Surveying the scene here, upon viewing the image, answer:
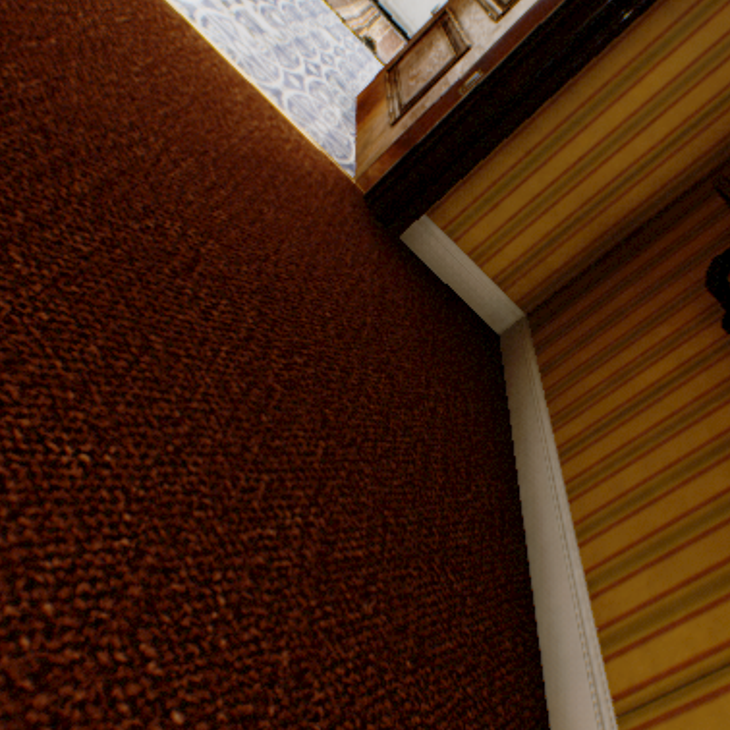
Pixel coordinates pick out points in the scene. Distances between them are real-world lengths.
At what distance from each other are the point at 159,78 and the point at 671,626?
2.03m

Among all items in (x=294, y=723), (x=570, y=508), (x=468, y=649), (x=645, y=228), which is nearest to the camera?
(x=294, y=723)

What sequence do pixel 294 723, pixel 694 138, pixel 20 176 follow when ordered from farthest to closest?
pixel 694 138
pixel 20 176
pixel 294 723

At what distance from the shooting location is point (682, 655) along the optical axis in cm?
124

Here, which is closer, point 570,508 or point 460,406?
point 570,508

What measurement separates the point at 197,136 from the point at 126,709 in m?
1.53

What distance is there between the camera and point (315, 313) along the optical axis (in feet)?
5.75

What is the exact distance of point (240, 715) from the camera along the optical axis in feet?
3.10

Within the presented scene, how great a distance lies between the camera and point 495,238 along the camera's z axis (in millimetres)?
2571

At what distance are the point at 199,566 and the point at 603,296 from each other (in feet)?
6.11

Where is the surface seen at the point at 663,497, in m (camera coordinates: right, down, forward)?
(0.77, 0.34, 1.52)

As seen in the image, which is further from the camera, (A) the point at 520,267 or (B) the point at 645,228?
(A) the point at 520,267

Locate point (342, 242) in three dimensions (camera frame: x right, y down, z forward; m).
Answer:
(-0.07, -0.44, 2.18)

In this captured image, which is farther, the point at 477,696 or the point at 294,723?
the point at 477,696

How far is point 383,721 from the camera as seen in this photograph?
3.61 feet

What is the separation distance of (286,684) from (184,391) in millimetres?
541

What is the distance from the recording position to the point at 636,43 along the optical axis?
2.08 meters

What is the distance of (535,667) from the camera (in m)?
1.49

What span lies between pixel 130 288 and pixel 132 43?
108cm

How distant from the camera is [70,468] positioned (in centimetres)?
99

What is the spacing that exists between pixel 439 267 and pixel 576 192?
664 mm

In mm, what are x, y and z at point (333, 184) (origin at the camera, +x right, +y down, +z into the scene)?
(-113, -725, 2450)

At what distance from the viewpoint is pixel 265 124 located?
232 centimetres
